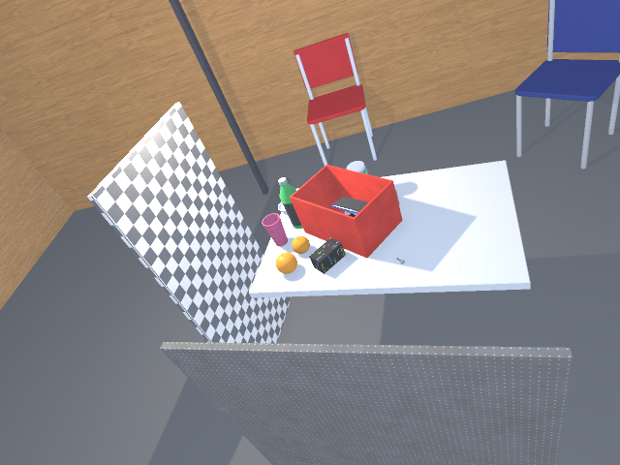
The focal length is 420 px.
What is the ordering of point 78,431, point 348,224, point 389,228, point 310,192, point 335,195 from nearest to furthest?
point 348,224
point 389,228
point 310,192
point 335,195
point 78,431

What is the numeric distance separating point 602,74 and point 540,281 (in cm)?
124.9

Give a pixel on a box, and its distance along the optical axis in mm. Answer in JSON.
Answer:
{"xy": [327, 255], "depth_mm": 1334}

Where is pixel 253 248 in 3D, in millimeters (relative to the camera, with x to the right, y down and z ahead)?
(-282, 80, 2067)

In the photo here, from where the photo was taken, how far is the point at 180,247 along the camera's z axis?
61.47 inches

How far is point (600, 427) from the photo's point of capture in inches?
58.19

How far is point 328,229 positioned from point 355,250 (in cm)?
11.4

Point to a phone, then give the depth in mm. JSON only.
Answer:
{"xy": [350, 204], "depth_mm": 1450}

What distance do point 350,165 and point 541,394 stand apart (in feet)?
3.130

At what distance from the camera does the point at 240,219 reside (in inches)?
77.94

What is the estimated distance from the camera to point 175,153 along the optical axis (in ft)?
5.190

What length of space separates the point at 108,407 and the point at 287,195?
167.8 centimetres

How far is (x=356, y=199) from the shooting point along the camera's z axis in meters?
1.527

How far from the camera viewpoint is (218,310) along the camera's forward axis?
1.750m

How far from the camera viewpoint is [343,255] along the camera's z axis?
54.34 inches

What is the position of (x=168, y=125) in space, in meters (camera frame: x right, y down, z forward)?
(-0.531, -0.401, 1.555)

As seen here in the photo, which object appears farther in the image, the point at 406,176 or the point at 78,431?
the point at 78,431

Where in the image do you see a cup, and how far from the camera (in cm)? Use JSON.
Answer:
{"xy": [275, 229], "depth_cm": 147.0}

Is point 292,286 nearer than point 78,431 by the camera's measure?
Yes

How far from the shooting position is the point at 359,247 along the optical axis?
1332 mm
